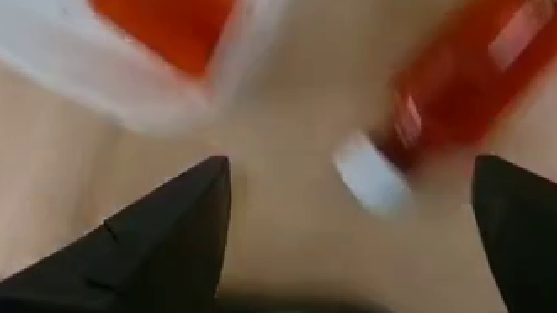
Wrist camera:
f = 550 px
In a left-to-right scan of the image, is the white cap at (372, 177) met after or before the midpoint? after
If you walked around to the far side and faced the camera, would the white cap at (372, 177) be on your left or right relative to the red bottle at (498, 41)? right
